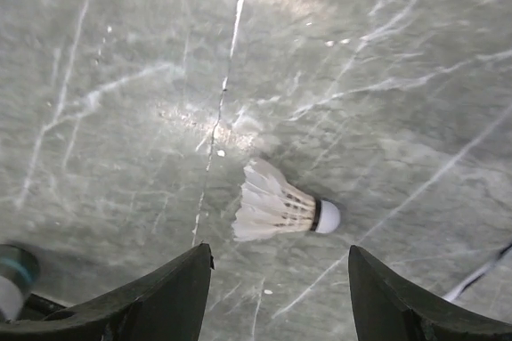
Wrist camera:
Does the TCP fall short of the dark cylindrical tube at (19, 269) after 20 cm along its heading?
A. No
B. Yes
A. No
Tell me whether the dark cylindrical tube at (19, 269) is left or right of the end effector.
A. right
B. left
B. left
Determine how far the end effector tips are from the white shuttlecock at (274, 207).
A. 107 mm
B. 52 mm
A. 107 mm
